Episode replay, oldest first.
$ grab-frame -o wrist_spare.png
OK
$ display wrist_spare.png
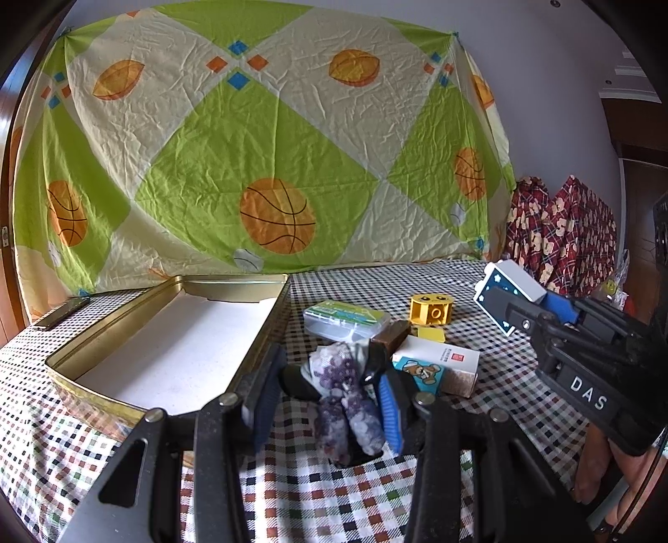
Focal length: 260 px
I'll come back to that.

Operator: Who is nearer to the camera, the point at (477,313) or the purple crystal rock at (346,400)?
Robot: The purple crystal rock at (346,400).
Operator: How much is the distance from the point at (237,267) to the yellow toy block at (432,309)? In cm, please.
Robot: 39 centimetres.
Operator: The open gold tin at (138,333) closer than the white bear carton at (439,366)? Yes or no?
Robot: No.
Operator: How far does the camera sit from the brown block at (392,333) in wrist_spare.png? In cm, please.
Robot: 23 centimetres.
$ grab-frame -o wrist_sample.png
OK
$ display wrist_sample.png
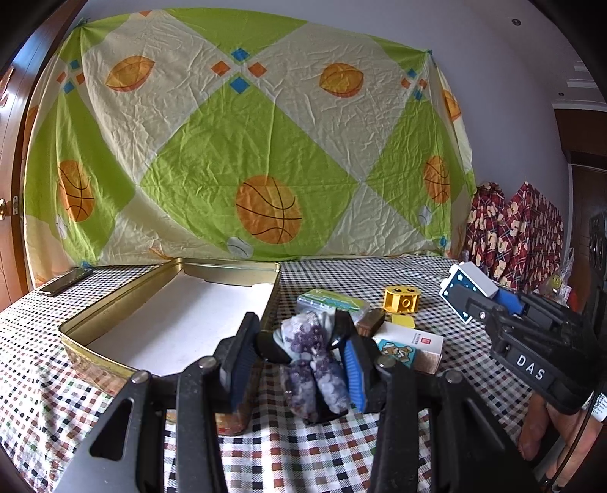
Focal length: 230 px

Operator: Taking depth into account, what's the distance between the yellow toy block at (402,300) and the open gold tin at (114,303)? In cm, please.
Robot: 40 centimetres.
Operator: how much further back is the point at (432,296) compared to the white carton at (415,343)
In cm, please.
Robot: 18 centimetres.
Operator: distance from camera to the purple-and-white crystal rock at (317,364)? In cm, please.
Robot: 9 centimetres.
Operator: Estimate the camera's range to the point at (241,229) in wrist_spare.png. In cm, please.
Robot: 48 centimetres.
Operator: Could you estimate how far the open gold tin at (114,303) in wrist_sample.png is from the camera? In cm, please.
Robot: 22 centimetres.
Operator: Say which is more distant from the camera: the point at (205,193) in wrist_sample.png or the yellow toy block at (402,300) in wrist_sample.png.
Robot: The point at (205,193) in wrist_sample.png.
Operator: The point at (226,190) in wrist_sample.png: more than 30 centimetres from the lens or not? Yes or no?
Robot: Yes.
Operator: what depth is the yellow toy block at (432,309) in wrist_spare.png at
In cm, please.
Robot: 31 centimetres.
